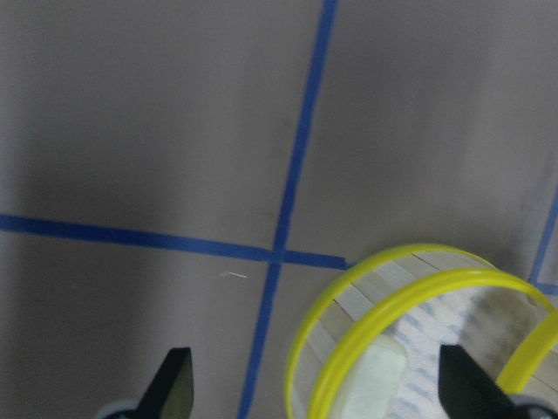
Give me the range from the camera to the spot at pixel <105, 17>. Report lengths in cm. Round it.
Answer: approximately 23 centimeters
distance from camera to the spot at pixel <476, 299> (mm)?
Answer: approximately 315 millimeters
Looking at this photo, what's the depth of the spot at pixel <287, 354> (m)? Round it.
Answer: approximately 0.31 meters
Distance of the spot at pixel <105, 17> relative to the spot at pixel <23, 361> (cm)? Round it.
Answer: approximately 22 centimeters
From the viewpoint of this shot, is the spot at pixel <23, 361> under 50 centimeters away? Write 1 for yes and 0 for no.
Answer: 1
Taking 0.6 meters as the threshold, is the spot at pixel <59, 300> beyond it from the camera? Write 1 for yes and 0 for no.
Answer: 0
